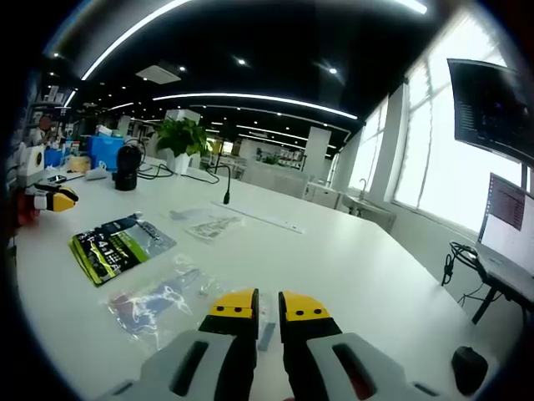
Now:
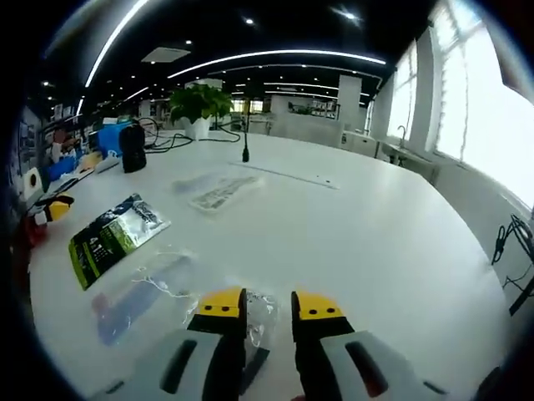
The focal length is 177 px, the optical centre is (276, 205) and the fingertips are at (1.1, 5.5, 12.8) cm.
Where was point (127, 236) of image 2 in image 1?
[138, 248]
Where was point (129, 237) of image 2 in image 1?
[140, 249]
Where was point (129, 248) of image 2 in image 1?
[142, 258]
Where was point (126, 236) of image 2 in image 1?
[137, 247]
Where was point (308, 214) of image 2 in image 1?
[283, 250]
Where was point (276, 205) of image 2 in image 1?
[258, 241]
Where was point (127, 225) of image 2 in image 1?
[136, 238]
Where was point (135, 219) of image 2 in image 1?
[143, 234]
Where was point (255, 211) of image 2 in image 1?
[243, 244]
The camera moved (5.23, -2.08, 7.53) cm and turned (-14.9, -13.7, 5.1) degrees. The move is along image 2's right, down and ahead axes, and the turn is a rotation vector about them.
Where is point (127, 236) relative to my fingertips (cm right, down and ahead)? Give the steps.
Same point in image 1: (138, 248)
Lens distortion: too large to triangulate
Estimated depth ≈ 16.4 cm
Right of the camera ≈ -19.2 cm
Down from the camera ≈ 4.0 cm
Offset = (right, down, depth) - fingertips = (-19.2, 4.0, 16.4) - (1.1, 5.5, 12.8) = (-20.3, -1.5, 3.6) cm
Would the fingertips close on that exact spot? no
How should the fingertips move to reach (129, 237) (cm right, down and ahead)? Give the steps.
Same point in image 1: (140, 249)
Lens distortion: too large to triangulate
Estimated depth ≈ 16.6 cm
Right of the camera ≈ -18.9 cm
Down from the camera ≈ 4.1 cm
Offset = (right, down, depth) - fingertips = (-18.9, 4.1, 16.6) - (1.1, 5.5, 12.8) = (-20.0, -1.4, 3.8) cm
Would the fingertips close on that exact spot? no
